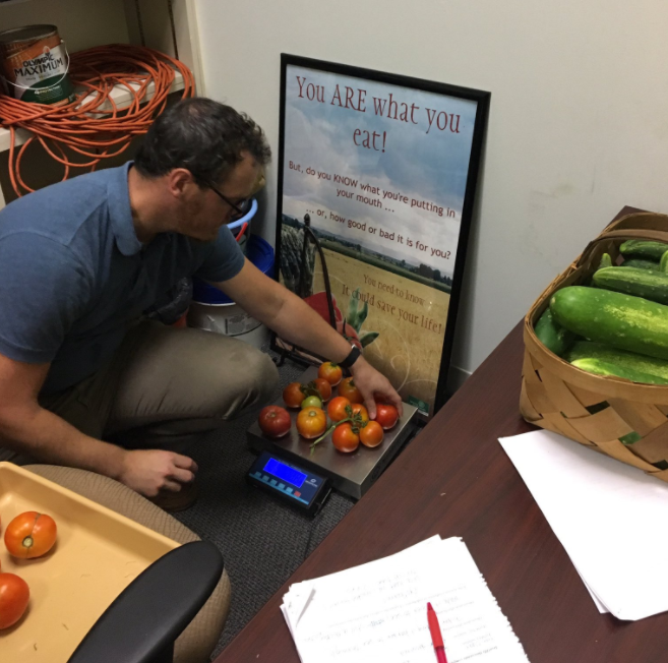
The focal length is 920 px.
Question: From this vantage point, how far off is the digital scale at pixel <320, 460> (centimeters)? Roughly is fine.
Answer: 205 centimeters

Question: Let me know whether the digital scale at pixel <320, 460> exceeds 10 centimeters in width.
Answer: Yes

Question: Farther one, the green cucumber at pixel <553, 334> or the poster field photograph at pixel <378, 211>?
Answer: The poster field photograph

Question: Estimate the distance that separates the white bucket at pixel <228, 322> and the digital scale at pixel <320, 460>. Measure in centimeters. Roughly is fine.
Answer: 48 centimeters

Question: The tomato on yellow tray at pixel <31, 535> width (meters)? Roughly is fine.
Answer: 0.07 meters

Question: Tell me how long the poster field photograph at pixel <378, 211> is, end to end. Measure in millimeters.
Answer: 809 millimeters

